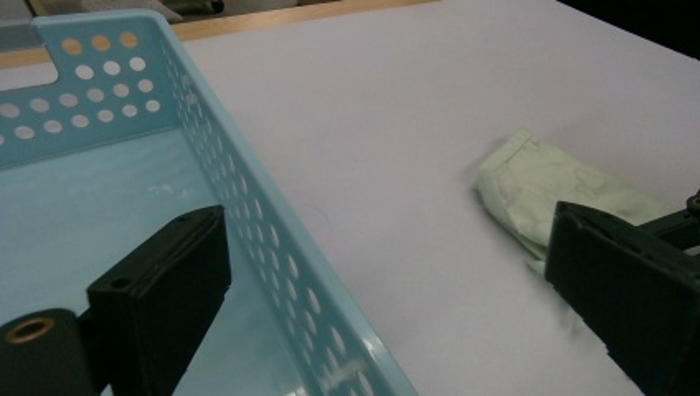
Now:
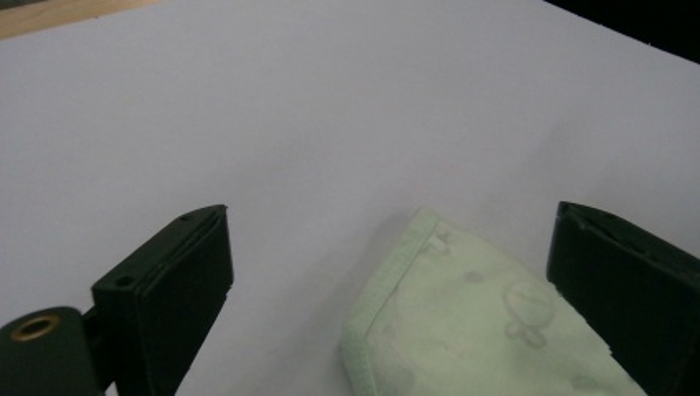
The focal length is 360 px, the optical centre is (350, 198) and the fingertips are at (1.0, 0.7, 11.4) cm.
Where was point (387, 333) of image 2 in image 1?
[505, 173]
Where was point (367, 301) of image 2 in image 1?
[492, 160]
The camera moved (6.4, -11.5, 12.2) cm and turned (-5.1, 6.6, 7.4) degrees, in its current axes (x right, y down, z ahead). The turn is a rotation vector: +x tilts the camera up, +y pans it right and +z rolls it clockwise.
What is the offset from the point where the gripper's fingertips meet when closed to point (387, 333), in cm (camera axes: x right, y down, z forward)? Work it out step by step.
Same point in image 1: (505, 173)
Lens distortion: small
Corrected for the turn = (505, 173) rotated by (5.1, -6.6, -7.4) degrees = (453, 126)
Disparity in y = 126 - 333 = -207 px
Pixels from centre = 126 - 198 = -72 px
Depth = (focal length * move down - pixels from centre * move ahead) / disparity = (360 * (-11.5) - (-72) * 12.2) / (-207) = (-4140 - (-878.4)) / (-207) = -3261.6 / (-207) = 15.8 cm
Right of the camera = (x - centre x) * depth / focal length = (387 - 350) * 15.8 / 360 = 1.6 cm
Down from the camera = (y - centre y) * depth / focal length = (333 - 198) * 15.8 / 360 = 5.9 cm
From the fingertips = (right, down, depth) - fingertips = (1.6, 5.9, 15.8) - (1.0, 0.7, 11.4) = (0.6, 5.2, 4.4) cm
Between the fingers? no
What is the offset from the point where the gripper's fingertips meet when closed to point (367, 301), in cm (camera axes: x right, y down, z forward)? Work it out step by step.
Same point in image 1: (492, 160)
Lens distortion: small
Corrected for the turn = (492, 160) rotated by (5.1, -6.6, -7.4) degrees = (440, 114)
Disparity in y = 114 - 301 = -187 px
Pixels from centre = 114 - 198 = -84 px
Depth = (focal length * move down - pixels from centre * move ahead) / disparity = (360 * (-11.5) - (-84) * 12.2) / (-187) = (-4140 - (-1024.8)) / (-187) = -3115.2 / (-187) = 16.7 cm
Right of the camera = (x - centre x) * depth / focal length = (367 - 350) * 16.7 / 360 = 0.8 cm
Down from the camera = (y - centre y) * depth / focal length = (301 - 198) * 16.7 / 360 = 4.8 cm
From the fingertips = (right, down, depth) - fingertips = (0.8, 4.8, 16.7) - (1.0, 0.7, 11.4) = (-0.2, 4.1, 5.3) cm
Between the fingers? no
